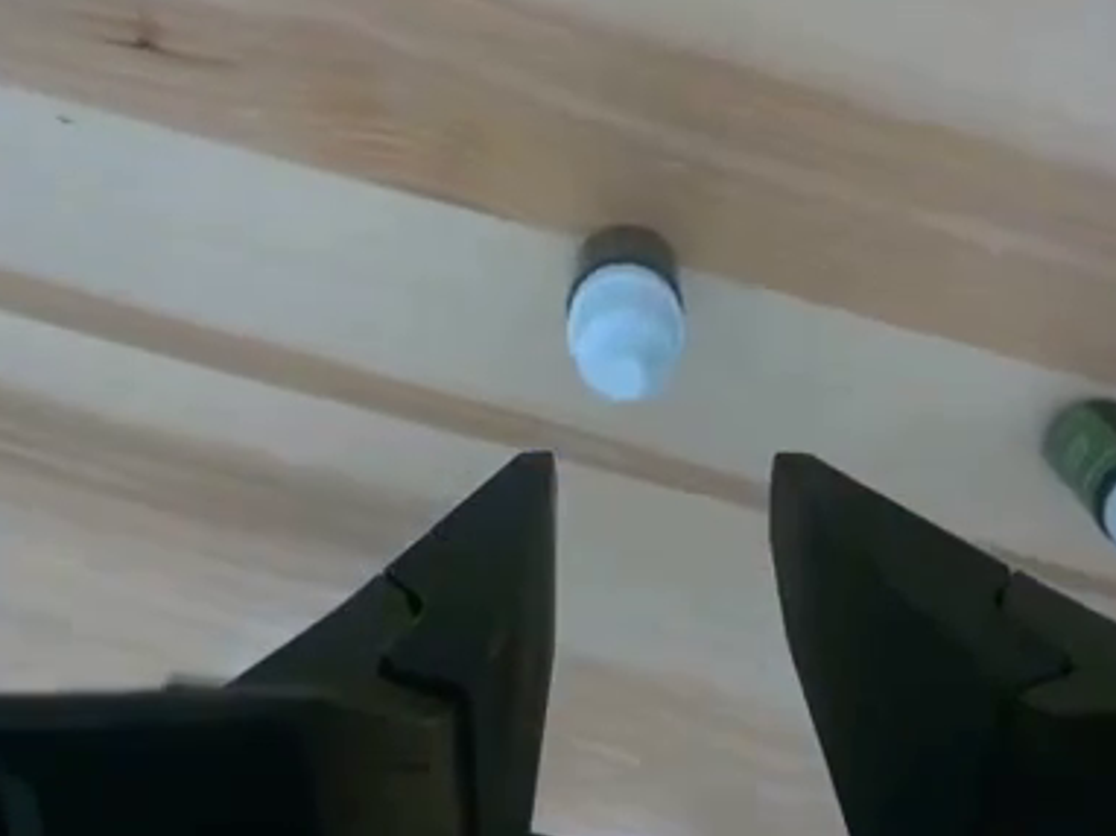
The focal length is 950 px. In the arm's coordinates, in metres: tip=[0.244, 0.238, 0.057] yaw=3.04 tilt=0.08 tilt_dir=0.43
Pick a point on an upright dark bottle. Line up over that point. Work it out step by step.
Upright dark bottle: at (626, 314)
Spot straight below the gripper: (659, 345)
Offset right in the image ≈ -0.005 m
Offset up in the image ≈ 0.003 m
Image right, in the arm's axes = (cos(yaw), sin(yaw)) = (cos(3.04), sin(3.04)) = (-0.995, 0.101)
Image up, in the arm's axes = (-sin(yaw), cos(yaw)) = (-0.101, -0.995)
Move = offset right × image right + offset up × image up = -0.005 × (-0.995, 0.101) + 0.003 × (-0.101, -0.995) = (0.005, -0.003) m
Goal = tip + move = (0.244, 0.238) + (0.005, -0.003) = (0.249, 0.235) m
Length of the move = √(0.005² + (-0.003)²) = 0.006 m
Lined up before the move (within 0.02 m)? 0.006 < 0.02, so yes
